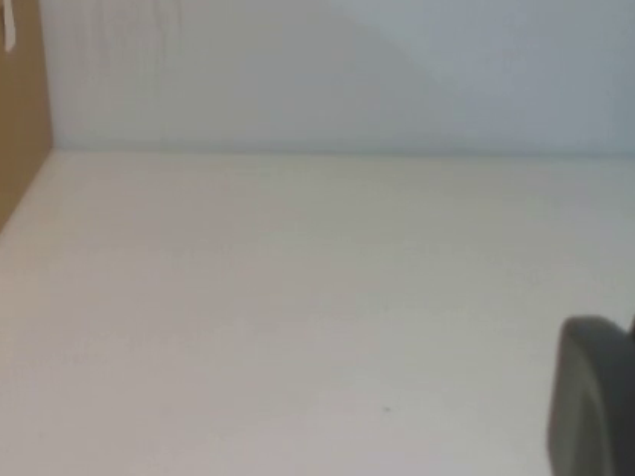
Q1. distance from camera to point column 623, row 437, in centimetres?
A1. 8.6 centimetres

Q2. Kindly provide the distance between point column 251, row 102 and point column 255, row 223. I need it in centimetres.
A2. 16.2 centimetres

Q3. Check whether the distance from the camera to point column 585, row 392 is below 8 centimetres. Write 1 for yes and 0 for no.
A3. 0

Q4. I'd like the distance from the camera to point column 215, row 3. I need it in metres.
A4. 0.742 metres

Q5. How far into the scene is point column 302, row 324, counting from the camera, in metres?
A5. 0.532 metres

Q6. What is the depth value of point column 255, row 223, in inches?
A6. 26.0 inches

